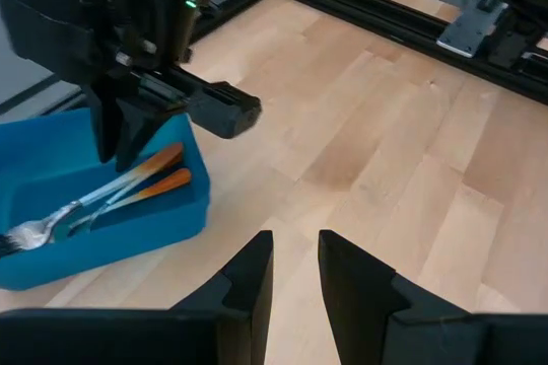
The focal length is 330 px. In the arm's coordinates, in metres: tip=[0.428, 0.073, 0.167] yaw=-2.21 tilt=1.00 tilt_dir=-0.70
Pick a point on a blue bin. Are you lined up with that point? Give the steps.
Blue bin: at (22, 166)
Where the gripper would land if it went straight down: (258, 349)
Offset right in the picture ≈ -0.217 m
Offset up in the picture ≈ 0.141 m
Picture right, in the arm's axes = (cos(yaw), sin(yaw)) = (cos(-2.21), sin(-2.21)) = (-0.597, -0.803)
Picture up, in the arm's axes = (-sin(yaw), cos(yaw)) = (0.803, -0.597)
Move = offset right × picture right + offset up × picture up = -0.217 × (-0.597, -0.803) + 0.141 × (0.803, -0.597) = (0.243, 0.090) m
Target = tip + move = (0.428, 0.073) + (0.243, 0.090) = (0.671, 0.163) m
Length of the move = √(0.243² + 0.090²) = 0.259 m
Lined up (within 0.02 m)? 0.259 ≥ 0.02, so no
